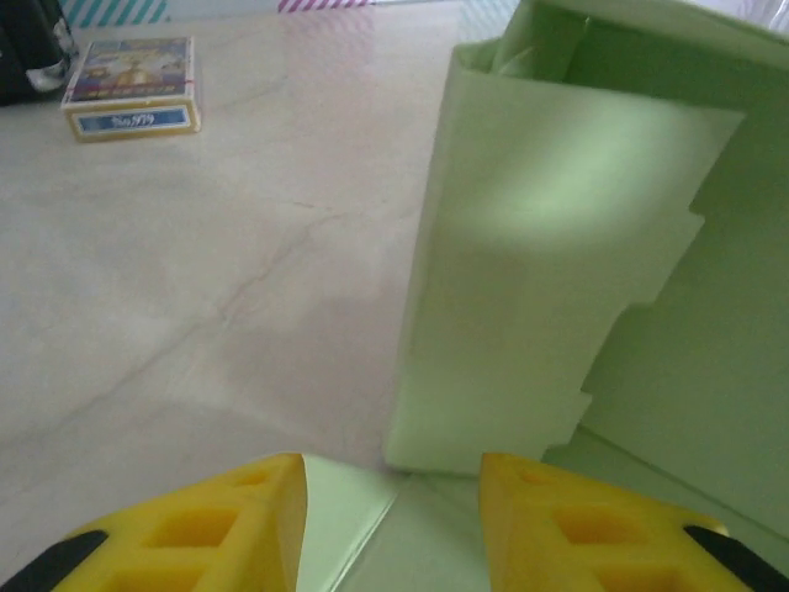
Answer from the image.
> Where does the box at <132, 89> sit laterally compared with the fingertips (inches)? No need to be exact. Leave out the unit. Use signs: + is left.
5
> Before grasping, in my camera's picture, do I need to go up or down to point straight at the box at <132, 89>?
up
> Given the gripper's current pointing direction, how far ahead of the fingertips is the box at <132, 89> (inches)? No need to be exact. Leave out the unit.
8
